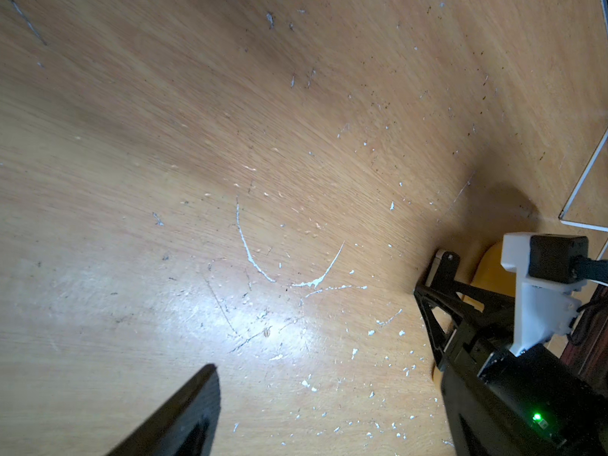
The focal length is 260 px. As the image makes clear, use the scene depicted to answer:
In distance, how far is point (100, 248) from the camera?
16.0cm

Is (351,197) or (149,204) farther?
(351,197)

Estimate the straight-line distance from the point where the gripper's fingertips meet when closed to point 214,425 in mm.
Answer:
44

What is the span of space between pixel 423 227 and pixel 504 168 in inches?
5.83

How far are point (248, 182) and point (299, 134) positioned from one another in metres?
0.050

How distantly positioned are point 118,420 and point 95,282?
99mm

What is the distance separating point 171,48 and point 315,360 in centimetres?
25.3

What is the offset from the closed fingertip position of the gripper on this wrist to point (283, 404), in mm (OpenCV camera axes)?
(-28, 109, 154)

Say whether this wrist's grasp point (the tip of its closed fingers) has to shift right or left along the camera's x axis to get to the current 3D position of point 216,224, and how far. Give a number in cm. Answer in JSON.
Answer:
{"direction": "left", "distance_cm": 6.9}

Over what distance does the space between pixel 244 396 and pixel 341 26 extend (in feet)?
0.941

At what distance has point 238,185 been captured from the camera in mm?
181

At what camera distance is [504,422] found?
61 mm

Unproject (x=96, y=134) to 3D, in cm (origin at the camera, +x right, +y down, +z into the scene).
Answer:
(-10.9, -4.6, 14.7)

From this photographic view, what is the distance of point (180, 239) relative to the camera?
176mm

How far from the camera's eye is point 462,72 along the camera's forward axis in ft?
0.774

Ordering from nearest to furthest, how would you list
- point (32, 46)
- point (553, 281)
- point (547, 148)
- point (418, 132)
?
1. point (32, 46)
2. point (553, 281)
3. point (418, 132)
4. point (547, 148)

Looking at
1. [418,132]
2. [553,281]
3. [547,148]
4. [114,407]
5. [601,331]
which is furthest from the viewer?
[601,331]

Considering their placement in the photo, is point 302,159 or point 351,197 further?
point 351,197

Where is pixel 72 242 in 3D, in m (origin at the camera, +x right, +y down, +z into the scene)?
(-0.127, 0.007, 0.154)

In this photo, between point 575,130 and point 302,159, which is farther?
point 575,130

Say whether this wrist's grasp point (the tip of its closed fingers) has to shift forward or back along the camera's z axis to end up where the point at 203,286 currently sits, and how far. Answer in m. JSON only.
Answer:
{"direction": "forward", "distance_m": 0.095}

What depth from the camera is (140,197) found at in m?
0.161

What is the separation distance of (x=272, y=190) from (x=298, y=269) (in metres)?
0.067

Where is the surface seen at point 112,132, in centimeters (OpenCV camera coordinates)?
(-10.2, -4.8, 14.9)

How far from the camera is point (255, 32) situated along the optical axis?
16.2 centimetres

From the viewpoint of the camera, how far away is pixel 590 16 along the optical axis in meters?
0.299

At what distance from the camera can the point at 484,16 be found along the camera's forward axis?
0.230m
